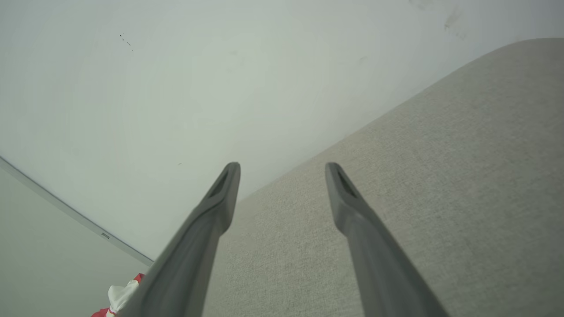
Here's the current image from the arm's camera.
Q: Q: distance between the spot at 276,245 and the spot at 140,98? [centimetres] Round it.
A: Just about 62 cm.
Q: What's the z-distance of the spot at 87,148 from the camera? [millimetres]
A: It's roughly 759 mm from the lens.
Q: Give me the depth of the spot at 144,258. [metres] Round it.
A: I'd say 1.05 m.
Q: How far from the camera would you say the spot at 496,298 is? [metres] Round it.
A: The camera is 0.14 m from the spot at 496,298.
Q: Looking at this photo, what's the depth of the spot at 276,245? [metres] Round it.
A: 0.32 m from the camera.
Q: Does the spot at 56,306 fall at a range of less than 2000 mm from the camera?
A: yes
